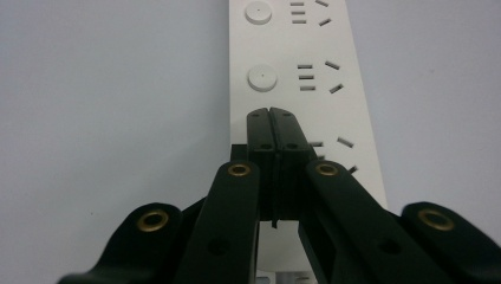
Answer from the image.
[request] Looking at the round switch button located at (x=262, y=77), how wide is it?
[reply] 1.5 cm
[request] If you measured straight from the round switch button located at (x=262, y=77) to the power strip located at (x=301, y=88) with a ruler, what would you get?
[reply] 2.1 cm
